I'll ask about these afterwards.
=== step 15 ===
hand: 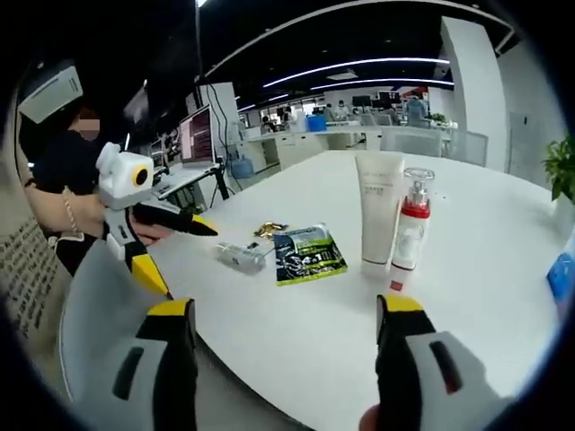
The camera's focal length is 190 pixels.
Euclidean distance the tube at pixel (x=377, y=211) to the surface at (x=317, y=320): 16.1 centimeters.
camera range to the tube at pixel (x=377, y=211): 21.3 centimeters.
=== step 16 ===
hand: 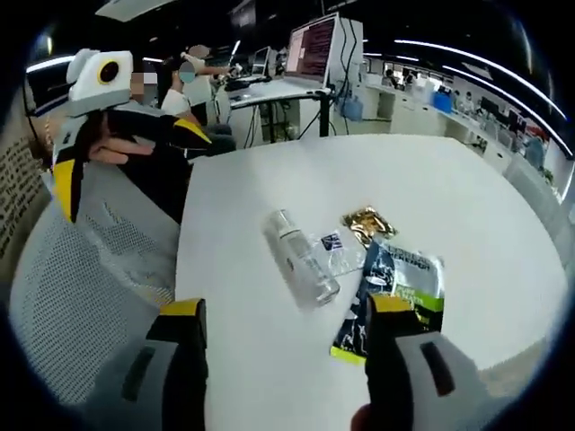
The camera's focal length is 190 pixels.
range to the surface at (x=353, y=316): 16.0 centimeters.
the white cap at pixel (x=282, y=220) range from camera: 22.5 centimeters.
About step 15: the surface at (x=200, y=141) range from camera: 66.4 centimeters.
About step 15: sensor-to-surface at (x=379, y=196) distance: 20.5 centimeters.
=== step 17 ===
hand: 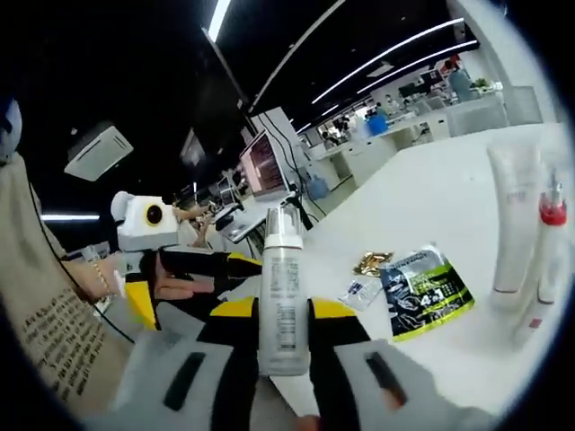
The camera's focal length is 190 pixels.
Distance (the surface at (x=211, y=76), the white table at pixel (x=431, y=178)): 76.2 centimeters.
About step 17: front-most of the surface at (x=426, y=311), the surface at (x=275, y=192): The surface at (x=426, y=311).
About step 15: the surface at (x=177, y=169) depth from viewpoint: 84.0 centimeters.
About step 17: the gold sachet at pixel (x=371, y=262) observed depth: 32.8 centimeters.
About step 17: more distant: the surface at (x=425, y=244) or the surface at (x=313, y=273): The surface at (x=313, y=273).
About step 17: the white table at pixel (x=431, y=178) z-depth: 44.9 centimeters.
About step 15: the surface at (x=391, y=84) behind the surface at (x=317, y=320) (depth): 370.3 centimeters.
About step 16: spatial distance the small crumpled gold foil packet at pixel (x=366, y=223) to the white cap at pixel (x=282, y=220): 12.0 centimeters.
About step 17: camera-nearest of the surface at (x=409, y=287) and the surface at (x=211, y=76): The surface at (x=409, y=287).
